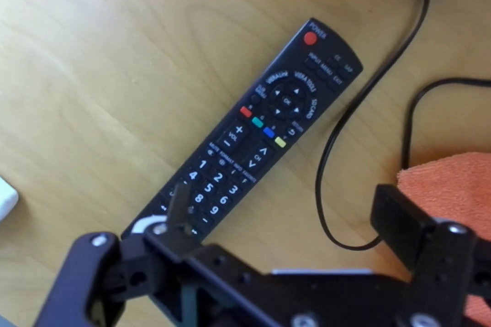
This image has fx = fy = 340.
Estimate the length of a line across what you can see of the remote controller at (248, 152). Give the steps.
Real size ≈ 4.7 cm
Opposite edges: (218, 125), (267, 170)
Apparent size = sqrt((267 - 218)^2 + (170 - 125)^2) = 67 px
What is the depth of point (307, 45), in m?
0.212
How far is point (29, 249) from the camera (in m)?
0.275
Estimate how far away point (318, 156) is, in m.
0.258
